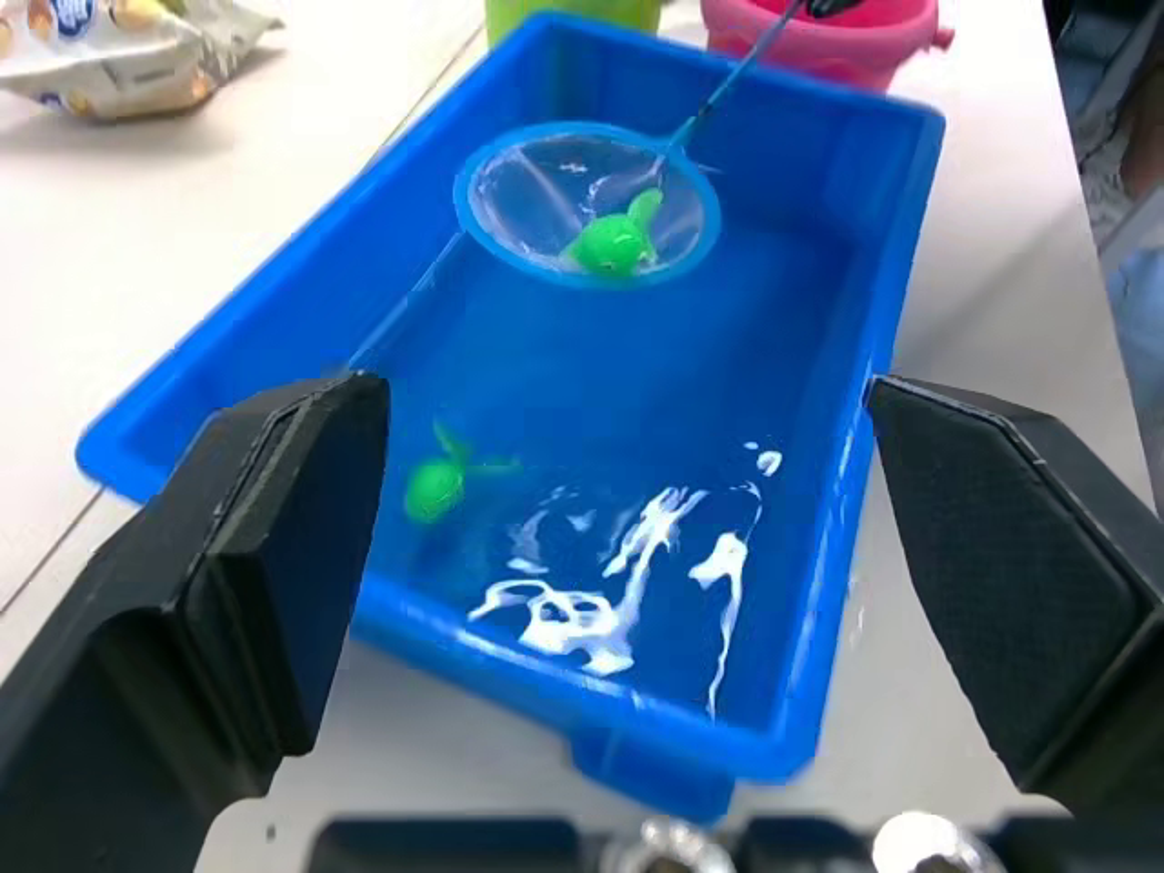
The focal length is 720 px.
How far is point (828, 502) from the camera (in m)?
0.173
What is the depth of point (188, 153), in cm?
38.0
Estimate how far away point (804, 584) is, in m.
0.163
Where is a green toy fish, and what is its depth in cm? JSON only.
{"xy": [612, 244], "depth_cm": 21.1}
